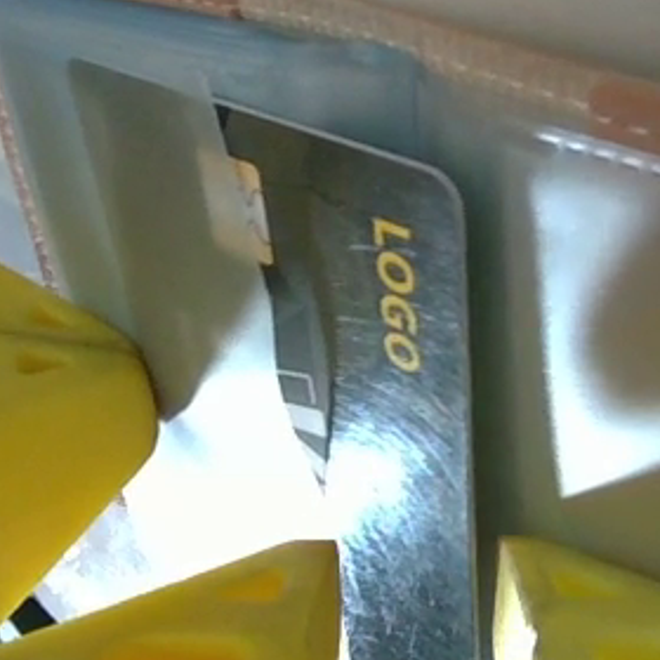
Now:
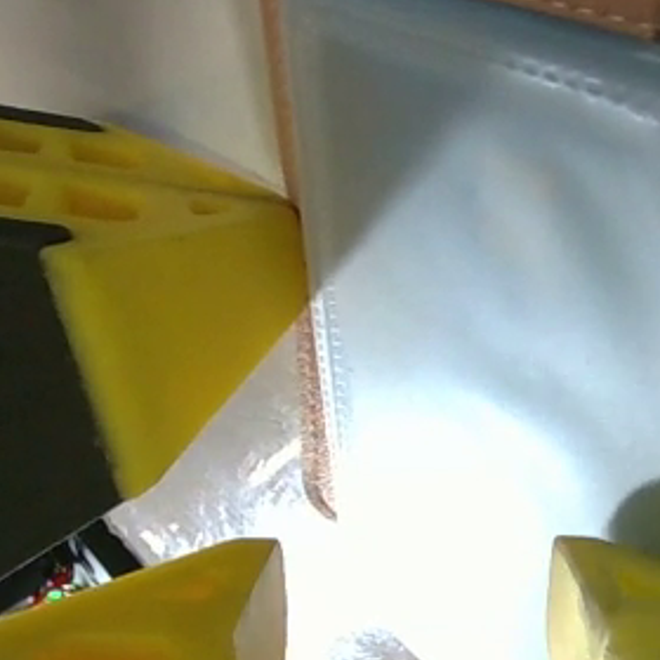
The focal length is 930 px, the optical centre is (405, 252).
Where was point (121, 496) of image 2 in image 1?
moved
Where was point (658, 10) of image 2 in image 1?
out of view
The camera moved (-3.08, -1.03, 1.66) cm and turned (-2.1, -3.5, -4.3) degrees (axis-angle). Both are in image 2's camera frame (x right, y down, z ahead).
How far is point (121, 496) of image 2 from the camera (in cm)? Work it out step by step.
Match in image 1: it moved, so can't triangulate
Depth by eye ≈ 11.5 cm
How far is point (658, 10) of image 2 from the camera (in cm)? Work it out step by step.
Match in image 1: out of view, so can't triangulate
Depth by eye ≈ 7.6 cm
